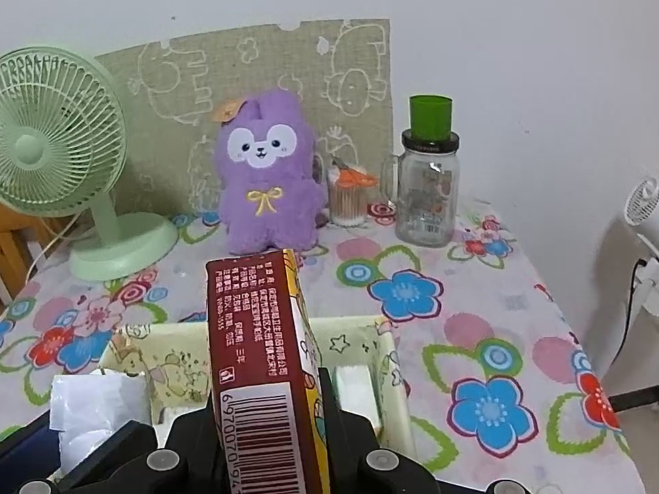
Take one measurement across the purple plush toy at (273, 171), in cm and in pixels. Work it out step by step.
Physical size: about 12.2 cm
Edge pixels: (219, 176), (312, 168)
Size in pixels = sqrt((312 - 219)^2 + (176 - 168)^2) = 93 px
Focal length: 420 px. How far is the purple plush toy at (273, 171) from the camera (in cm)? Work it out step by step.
Depth = focal length * physical size / size in pixels = 420 * 12.2 / 93 = 55.1 cm
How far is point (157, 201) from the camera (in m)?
0.676
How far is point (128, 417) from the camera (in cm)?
12.4
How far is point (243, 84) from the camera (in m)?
0.558
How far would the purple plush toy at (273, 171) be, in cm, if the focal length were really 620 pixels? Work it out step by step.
Depth = focal length * physical size / size in pixels = 620 * 12.2 / 93 = 81.3 cm
